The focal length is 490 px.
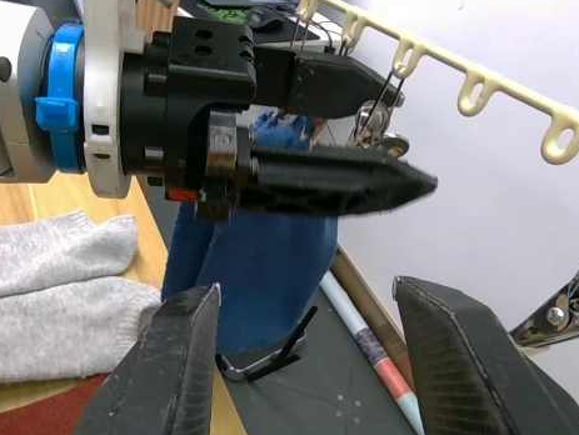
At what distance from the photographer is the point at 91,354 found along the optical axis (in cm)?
32.2

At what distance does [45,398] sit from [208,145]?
8.97 inches

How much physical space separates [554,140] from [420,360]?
4.89 inches

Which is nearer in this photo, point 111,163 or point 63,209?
point 111,163

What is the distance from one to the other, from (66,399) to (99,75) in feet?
0.75

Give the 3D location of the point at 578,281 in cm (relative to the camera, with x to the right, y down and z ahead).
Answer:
(10.7, 2.4, 18.2)

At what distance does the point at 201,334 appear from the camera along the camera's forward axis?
81 mm

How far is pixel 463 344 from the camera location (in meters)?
0.07

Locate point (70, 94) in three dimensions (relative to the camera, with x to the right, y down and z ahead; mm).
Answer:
(-70, -39, 155)

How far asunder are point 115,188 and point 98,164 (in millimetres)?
12

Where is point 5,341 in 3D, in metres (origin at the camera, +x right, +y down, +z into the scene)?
(-0.186, 0.081, 0.305)

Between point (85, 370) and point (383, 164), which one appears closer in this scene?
point (383, 164)

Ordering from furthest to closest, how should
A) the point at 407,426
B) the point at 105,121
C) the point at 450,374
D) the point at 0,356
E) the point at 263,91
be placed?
the point at 407,426
the point at 0,356
the point at 263,91
the point at 105,121
the point at 450,374

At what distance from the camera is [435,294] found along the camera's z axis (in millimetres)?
90

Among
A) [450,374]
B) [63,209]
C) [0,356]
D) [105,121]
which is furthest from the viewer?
[63,209]

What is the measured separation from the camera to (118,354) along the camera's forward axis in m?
0.33

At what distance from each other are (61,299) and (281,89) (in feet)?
0.79

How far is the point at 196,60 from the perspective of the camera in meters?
0.16

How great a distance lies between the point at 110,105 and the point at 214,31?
0.05m

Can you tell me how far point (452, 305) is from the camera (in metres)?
0.08

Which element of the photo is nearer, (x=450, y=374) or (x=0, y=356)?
(x=450, y=374)

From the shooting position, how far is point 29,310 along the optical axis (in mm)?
331

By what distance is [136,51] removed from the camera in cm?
16.2
